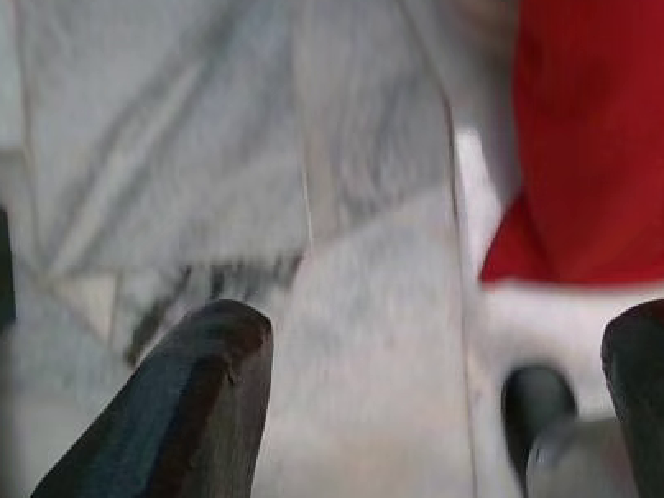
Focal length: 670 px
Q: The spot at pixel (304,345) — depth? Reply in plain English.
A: The distance from the camera to the spot at pixel (304,345) comes out to 643 millimeters.
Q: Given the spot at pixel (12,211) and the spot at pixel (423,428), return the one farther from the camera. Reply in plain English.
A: For the spot at pixel (12,211) versus the spot at pixel (423,428), the deeper object is the spot at pixel (12,211).
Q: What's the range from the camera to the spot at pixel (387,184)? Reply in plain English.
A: The z-distance from the camera to the spot at pixel (387,184) is 634 millimeters.
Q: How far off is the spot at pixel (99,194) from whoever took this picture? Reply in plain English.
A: Seen from the camera, the spot at pixel (99,194) lies at a depth of 699 millimeters.
